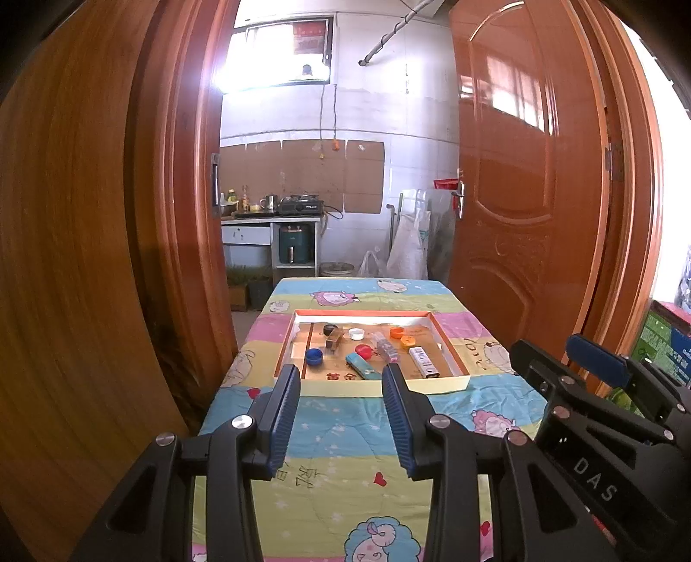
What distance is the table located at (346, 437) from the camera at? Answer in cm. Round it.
31
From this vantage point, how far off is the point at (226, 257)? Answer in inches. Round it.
82
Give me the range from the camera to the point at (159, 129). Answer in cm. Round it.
20
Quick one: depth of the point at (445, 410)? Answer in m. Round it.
0.34
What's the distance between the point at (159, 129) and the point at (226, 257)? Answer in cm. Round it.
203
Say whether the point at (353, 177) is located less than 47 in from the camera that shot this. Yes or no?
No.
